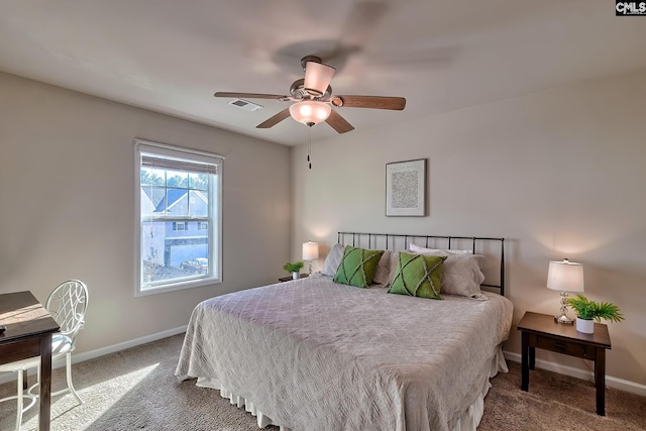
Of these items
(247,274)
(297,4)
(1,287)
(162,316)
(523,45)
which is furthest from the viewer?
(247,274)

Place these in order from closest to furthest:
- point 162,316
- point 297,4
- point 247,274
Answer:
point 297,4 → point 162,316 → point 247,274

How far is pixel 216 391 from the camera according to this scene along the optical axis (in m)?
2.43

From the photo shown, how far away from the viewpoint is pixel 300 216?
16.2 feet

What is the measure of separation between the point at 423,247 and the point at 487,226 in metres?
0.71

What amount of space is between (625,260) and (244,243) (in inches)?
161

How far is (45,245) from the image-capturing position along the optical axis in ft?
8.98

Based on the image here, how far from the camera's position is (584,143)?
2.64 m

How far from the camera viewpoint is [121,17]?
1.83m

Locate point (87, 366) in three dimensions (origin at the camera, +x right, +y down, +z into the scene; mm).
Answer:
(-2201, 1414, 2807)

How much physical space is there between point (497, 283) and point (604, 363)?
3.38 ft

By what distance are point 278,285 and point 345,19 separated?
7.94ft

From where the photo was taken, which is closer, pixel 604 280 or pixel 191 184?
pixel 604 280

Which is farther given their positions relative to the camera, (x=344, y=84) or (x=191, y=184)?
(x=191, y=184)

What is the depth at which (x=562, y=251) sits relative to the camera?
2.73 meters

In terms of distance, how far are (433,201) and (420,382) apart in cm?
247

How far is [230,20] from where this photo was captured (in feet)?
6.08

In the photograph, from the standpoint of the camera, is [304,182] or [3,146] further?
[304,182]

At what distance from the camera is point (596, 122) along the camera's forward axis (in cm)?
260

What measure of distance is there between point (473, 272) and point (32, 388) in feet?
12.5

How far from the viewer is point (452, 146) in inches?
133

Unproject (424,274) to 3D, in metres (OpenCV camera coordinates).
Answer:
(0.95, 0.55, 2.80)

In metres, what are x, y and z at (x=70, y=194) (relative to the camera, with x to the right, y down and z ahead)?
(-2.41, -0.20, 2.86)
